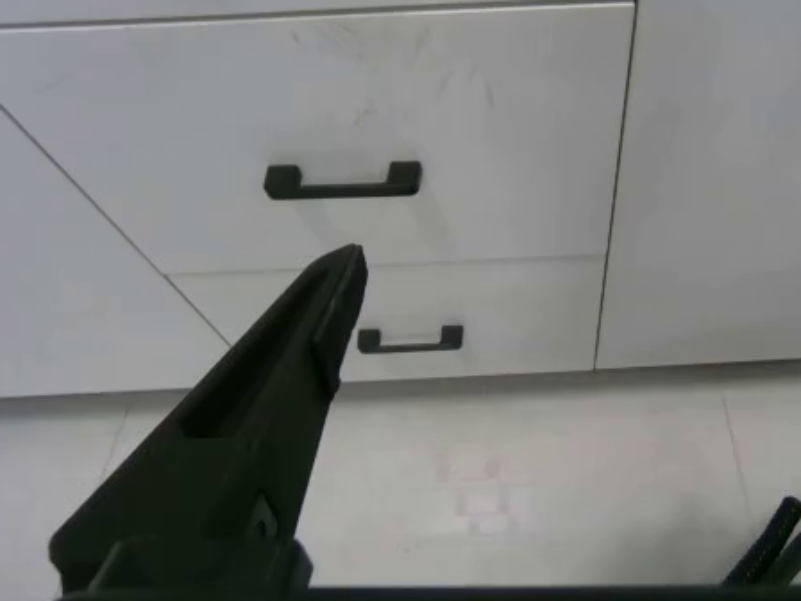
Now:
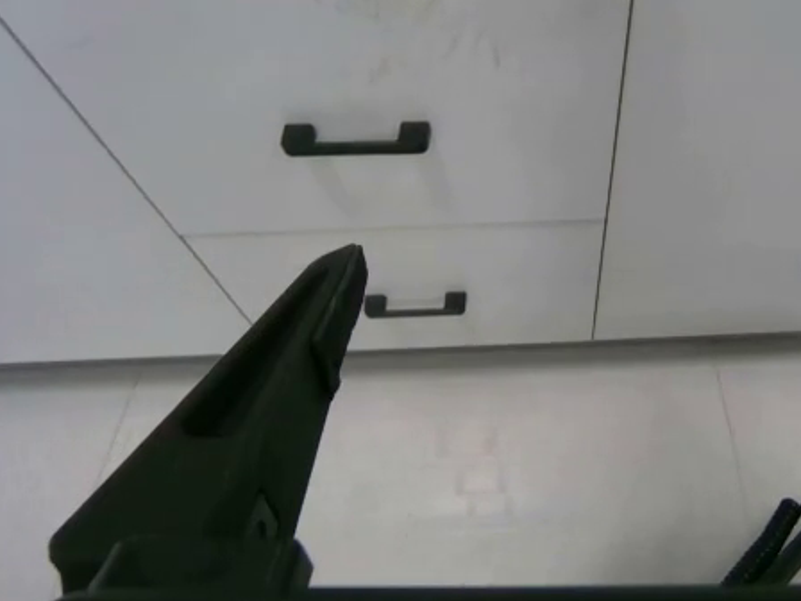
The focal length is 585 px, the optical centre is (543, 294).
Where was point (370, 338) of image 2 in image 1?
[365, 371]
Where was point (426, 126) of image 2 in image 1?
[417, 165]
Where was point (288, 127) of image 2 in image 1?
[272, 169]
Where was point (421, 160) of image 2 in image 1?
[412, 200]
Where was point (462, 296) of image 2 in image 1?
[458, 329]
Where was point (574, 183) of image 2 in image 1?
[574, 218]
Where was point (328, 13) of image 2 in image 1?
[308, 54]
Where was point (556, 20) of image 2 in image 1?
[553, 58]
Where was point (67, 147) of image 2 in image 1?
[39, 191]
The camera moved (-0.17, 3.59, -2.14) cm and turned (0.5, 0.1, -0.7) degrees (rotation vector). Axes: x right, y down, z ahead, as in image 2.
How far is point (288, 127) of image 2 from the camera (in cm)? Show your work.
Match in image 1: (272, 169)
Lens distortion: small
Without the rotation = (272, 169) rotated by (-0.5, -0.1, 0.7) degrees = (273, 171)
Parallax in y = 171 − 127 = 44 px
Pixels from centre = 171 − 294 = -123 px
Depth = (focal length × move down − pixels from centre × move ahead) / parallax = (585 × 3.59 − (-123) × (-2.14)) / 44 = (2100.15 − 263.22) / 44 = 1836.93 / 44 = 41.7 cm
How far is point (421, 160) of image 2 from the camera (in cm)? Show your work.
Match in image 1: (412, 200)
Lens distortion: small
Without the rotation = (412, 200) rotated by (-0.5, -0.1, 0.7) degrees = (412, 204)
Parallax in y = 204 − 160 = 44 px
Pixels from centre = 204 − 294 = -90 px
Depth = (focal length × move down − pixels from centre × move ahead) / parallax = (585 × 3.59 − (-90) × (-2.14)) / 44 = (2100.15 − 192.6) / 44 = 1907.55 / 44 = 43.4 cm
